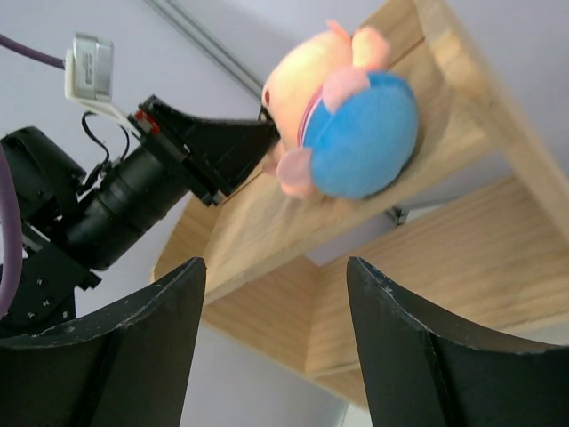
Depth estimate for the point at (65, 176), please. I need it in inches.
10.5

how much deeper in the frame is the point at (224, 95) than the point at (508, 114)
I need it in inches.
21.0

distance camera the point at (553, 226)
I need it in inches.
14.0

